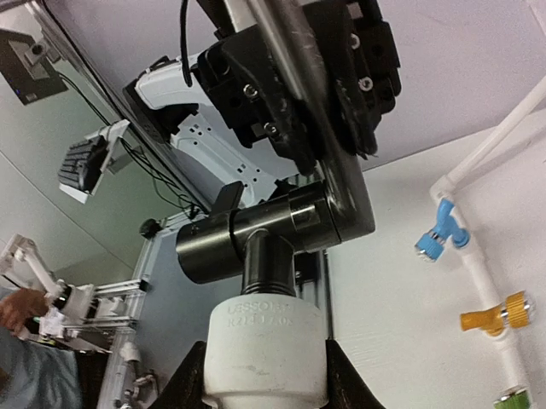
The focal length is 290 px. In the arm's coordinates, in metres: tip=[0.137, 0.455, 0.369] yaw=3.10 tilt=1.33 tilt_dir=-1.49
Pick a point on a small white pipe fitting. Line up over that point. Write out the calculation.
Small white pipe fitting: at (266, 349)
Where the gripper would land: (273, 351)
Offset right in the picture ≈ 0.010 m, after correcting for the viewing angle (in raw pixels, the point is left of the landing spot)
Offset up in the picture ≈ -0.010 m
Picture right, in the arm's axes = (cos(yaw), sin(yaw)) = (cos(3.10), sin(3.10)) = (-0.999, 0.042)
Picture up, in the arm's axes = (-sin(yaw), cos(yaw)) = (-0.042, -0.999)
Move = offset right × picture right + offset up × picture up = 0.010 × (-0.999, 0.042) + (-0.010) × (-0.042, -0.999) = (-0.010, 0.010) m
Goal = tip + move = (0.137, 0.455) + (-0.010, 0.010) = (0.127, 0.465) m
Length of the move = √((-0.010)² + 0.010²) = 0.014 m
Already lined up (within 0.02 m)? 0.014 < 0.02, so yes
